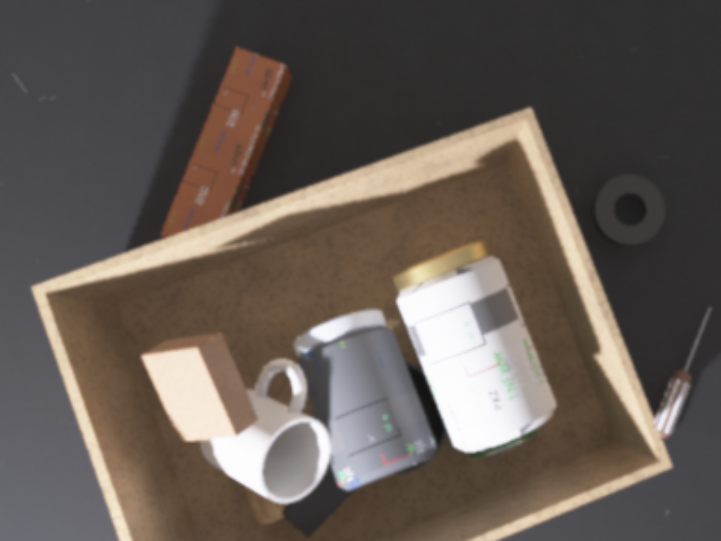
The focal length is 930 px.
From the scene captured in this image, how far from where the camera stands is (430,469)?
2.838 feet

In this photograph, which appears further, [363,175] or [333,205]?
[333,205]

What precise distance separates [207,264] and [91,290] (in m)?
0.108

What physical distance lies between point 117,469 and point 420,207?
0.351 m

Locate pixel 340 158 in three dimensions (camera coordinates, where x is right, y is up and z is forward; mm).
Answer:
(-18, 106, 899)

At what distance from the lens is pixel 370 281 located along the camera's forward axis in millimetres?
884

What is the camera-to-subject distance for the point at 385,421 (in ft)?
2.430

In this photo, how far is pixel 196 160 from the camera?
0.866m

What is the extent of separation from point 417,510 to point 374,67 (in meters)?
0.421

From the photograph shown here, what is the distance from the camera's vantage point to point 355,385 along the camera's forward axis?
74.7 cm

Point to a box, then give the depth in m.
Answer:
[201,387], 0.715 m

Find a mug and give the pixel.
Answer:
(290, 448)

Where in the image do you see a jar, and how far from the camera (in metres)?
(474, 346), 0.714 metres

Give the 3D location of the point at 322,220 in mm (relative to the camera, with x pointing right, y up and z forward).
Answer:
(-33, 45, 844)

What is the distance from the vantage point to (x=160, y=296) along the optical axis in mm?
894

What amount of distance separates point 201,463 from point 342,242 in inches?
9.40

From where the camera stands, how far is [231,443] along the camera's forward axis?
744 millimetres

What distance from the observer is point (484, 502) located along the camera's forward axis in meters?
0.818
